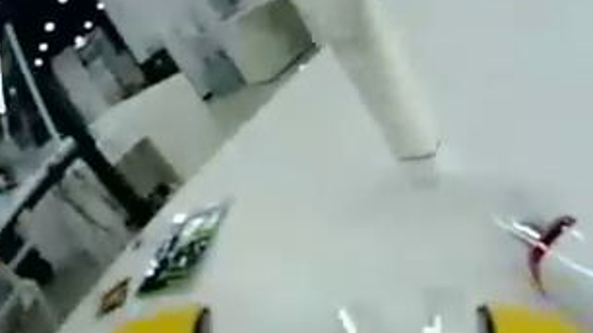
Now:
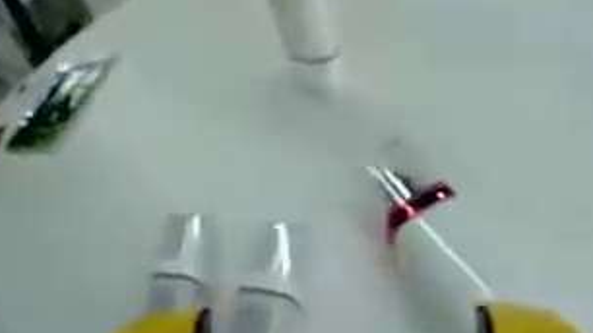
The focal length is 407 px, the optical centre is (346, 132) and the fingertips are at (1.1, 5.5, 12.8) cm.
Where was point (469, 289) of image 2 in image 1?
out of view
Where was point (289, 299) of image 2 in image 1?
out of view
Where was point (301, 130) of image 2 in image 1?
[423, 215]
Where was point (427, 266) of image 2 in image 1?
[580, 292]
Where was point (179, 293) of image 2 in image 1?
out of view
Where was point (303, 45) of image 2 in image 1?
[409, 145]
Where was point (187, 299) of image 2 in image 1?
out of view
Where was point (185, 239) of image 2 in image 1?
[346, 327]
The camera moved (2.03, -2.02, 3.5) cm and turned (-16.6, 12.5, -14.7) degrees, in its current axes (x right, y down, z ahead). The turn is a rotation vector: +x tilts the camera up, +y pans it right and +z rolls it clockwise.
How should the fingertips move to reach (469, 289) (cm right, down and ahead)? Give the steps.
In image 1: out of view, so can't triangulate
Depth: about 17.6 cm
Right of the camera: about 5.8 cm
Down from the camera: about 7.4 cm
From the fingertips = (right, down, depth) - fingertips = (5.8, 7.4, 17.6) - (1.1, 5.5, 12.8) = (4.7, 1.9, 4.8) cm
If I closed now, would that point be between the fingertips? no
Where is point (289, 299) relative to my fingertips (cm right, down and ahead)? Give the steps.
In image 1: out of view, so can't triangulate
Depth: about 18.2 cm
Right of the camera: about -2.7 cm
Down from the camera: about 8.0 cm
From the fingertips = (right, down, depth) - fingertips = (-2.7, 8.0, 18.2) - (1.1, 5.5, 12.8) = (-3.8, 2.5, 5.4) cm
If I closed now, would that point be between the fingertips? no
